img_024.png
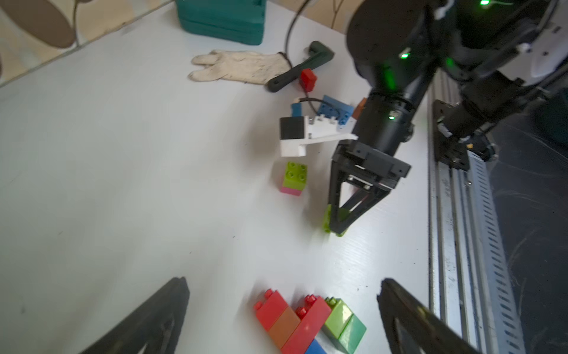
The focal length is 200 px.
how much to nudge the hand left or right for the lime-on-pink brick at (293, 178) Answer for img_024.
Roughly 0.6 inches right.

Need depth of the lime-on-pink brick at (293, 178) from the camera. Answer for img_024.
Depth: 11.0 inches.

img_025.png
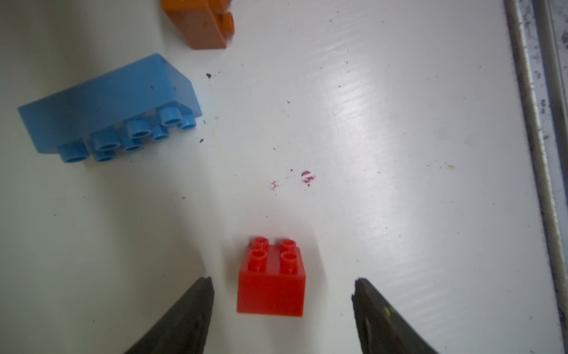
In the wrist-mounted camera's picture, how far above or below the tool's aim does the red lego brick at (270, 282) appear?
Roughly 0.2 inches up.

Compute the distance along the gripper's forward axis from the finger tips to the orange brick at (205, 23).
1.9 inches forward.

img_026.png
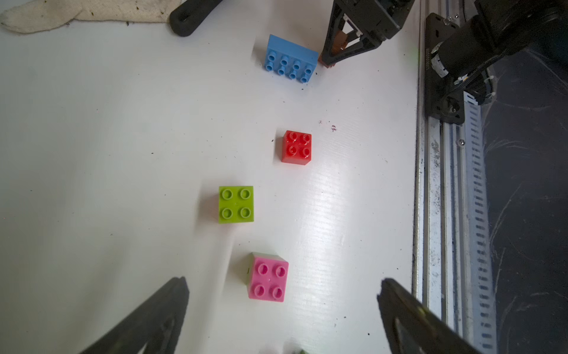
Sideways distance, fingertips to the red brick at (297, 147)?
It comes to 0.6 inches right.

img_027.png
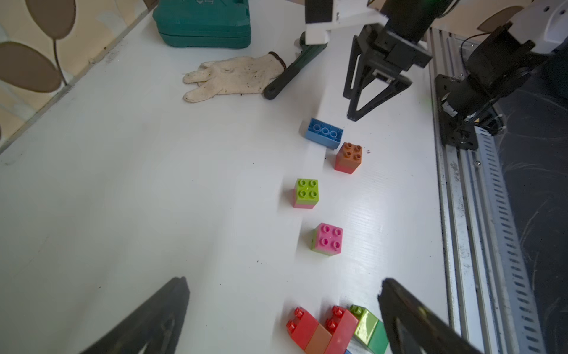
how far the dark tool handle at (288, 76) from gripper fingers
Something like 16.0 inches.

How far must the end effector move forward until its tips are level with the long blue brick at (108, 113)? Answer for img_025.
0.9 inches more.

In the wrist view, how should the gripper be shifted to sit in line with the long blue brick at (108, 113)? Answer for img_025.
Move 2.9 inches left and 2.9 inches up to align with the long blue brick at (108, 113).

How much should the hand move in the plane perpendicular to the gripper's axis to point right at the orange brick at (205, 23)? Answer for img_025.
Approximately 1.4 inches left and 4.2 inches up.

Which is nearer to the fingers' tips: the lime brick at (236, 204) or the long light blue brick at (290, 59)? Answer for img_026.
My pick is the lime brick.

